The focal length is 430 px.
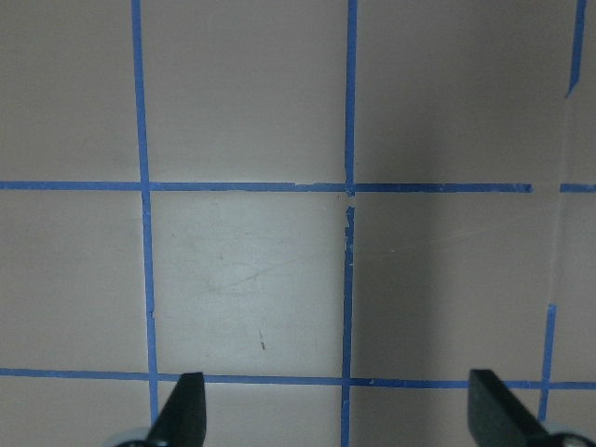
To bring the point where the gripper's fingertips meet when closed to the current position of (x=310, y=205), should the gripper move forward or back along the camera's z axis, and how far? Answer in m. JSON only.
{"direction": "forward", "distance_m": 0.344}

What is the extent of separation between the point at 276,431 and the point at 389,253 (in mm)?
268

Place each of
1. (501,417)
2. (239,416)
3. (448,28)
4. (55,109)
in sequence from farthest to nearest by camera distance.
(239,416) > (55,109) > (448,28) > (501,417)

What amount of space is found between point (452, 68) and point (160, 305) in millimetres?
437

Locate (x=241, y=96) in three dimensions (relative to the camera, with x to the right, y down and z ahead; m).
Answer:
(-0.067, -0.146, 0.489)

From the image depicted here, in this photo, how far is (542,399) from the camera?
1.726 feet

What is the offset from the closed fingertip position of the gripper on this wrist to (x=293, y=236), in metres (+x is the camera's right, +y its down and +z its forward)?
(-0.020, -0.045, 0.350)

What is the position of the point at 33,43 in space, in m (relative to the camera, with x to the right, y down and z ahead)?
(-0.305, -0.208, 0.491)

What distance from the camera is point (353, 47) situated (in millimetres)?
477

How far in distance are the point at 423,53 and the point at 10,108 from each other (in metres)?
0.477

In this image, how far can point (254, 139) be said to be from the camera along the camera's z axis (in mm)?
496

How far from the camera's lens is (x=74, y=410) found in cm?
55.5

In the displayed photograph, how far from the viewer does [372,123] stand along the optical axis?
488 millimetres

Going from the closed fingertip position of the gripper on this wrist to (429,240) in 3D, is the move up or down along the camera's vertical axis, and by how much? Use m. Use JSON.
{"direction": "up", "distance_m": 0.039}

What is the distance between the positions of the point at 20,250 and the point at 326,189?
0.380 m

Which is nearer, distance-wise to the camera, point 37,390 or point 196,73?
point 196,73

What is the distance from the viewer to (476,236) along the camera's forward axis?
501 millimetres

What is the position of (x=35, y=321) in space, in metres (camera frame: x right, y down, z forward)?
(-0.331, 0.121, 0.540)

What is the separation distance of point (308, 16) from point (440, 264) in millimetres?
318

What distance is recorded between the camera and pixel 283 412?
0.543 m

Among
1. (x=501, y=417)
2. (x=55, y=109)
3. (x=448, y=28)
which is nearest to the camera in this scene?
(x=501, y=417)

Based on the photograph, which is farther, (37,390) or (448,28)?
(37,390)

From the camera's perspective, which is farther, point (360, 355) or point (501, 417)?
point (360, 355)

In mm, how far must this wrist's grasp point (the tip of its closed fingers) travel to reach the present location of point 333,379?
397

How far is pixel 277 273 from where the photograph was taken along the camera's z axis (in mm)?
518

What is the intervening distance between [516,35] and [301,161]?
270 mm

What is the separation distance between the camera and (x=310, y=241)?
0.510 metres
